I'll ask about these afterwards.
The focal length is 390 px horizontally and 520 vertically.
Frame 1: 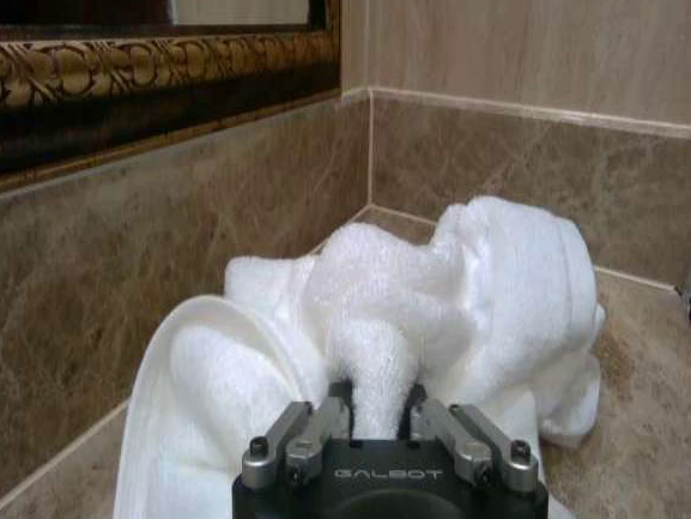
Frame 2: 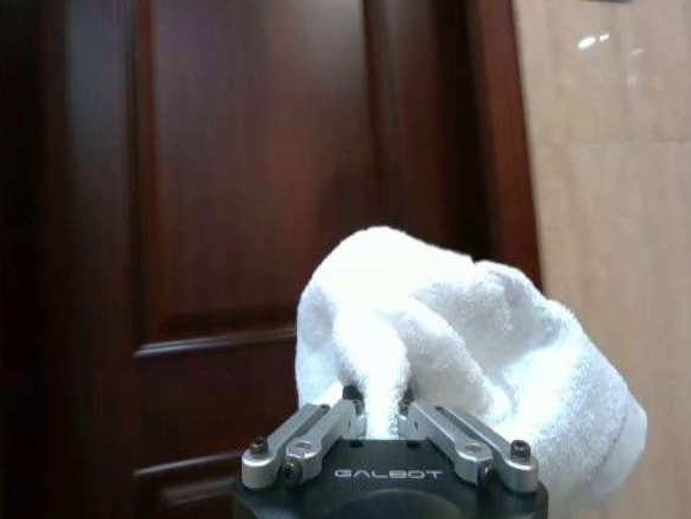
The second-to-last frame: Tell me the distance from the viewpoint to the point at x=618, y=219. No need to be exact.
0.40 m

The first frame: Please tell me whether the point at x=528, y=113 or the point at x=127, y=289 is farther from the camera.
the point at x=528, y=113

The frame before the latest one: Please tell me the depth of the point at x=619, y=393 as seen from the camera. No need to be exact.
0.29 m

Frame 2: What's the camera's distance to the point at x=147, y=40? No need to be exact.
0.66 m

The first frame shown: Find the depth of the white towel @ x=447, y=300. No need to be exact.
0.21 m

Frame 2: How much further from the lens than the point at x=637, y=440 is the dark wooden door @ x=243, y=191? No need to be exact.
0.46 m

